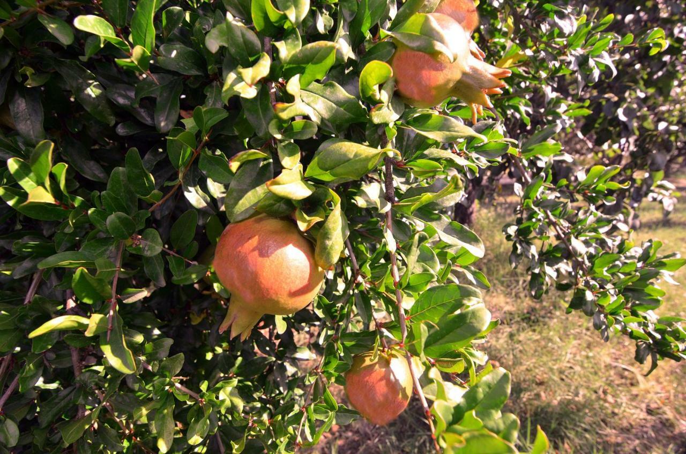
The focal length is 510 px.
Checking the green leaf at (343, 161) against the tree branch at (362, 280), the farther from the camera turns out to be the tree branch.
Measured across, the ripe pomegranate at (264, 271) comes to 9 centimeters.
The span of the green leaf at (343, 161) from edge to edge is 3 centimeters.
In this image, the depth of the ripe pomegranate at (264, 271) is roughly 38 centimeters.
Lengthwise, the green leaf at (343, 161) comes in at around 6 centimeters.
